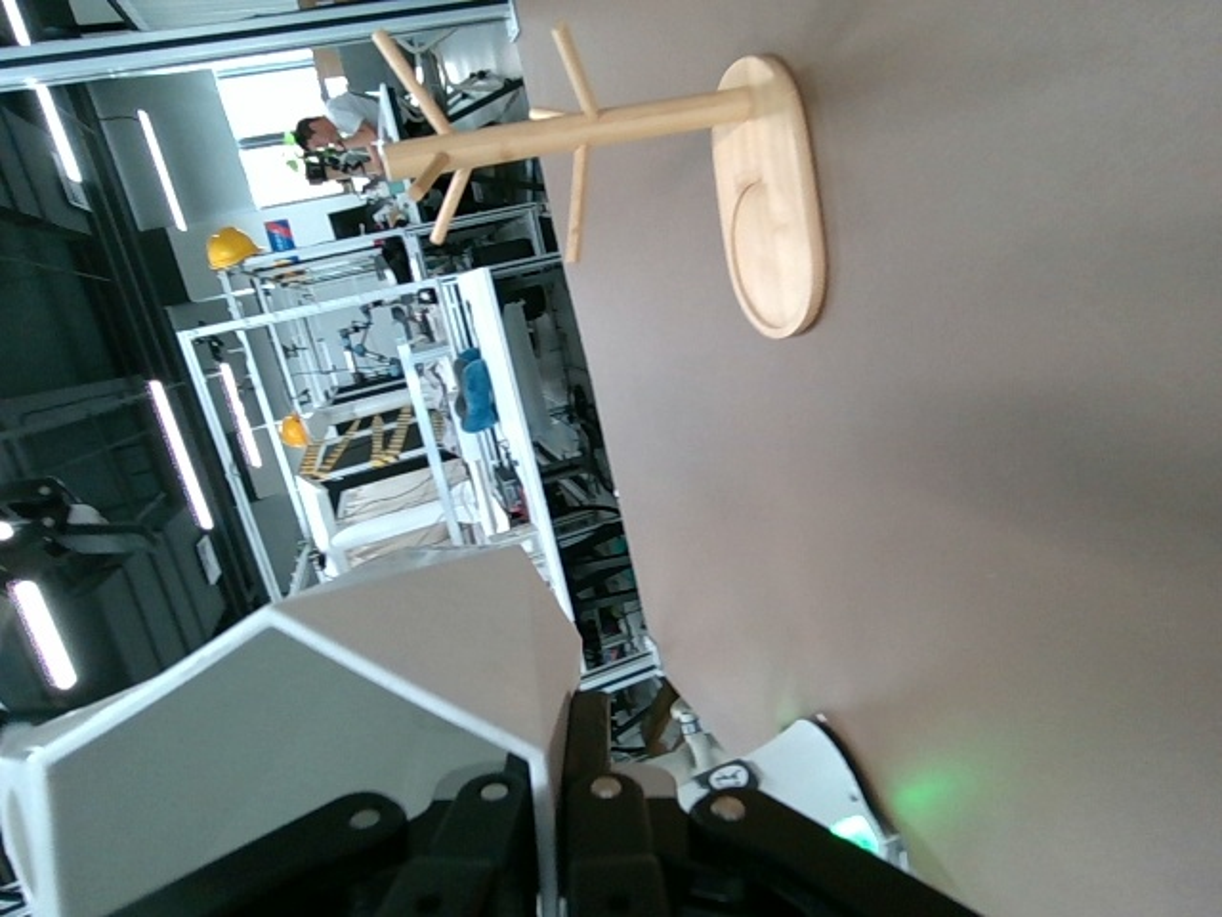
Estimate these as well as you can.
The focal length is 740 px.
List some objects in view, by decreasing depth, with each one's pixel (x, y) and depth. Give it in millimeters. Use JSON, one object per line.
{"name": "blue cloth", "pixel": [476, 386], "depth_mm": 2775}
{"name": "wooden mug rack", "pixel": [770, 213], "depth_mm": 591}

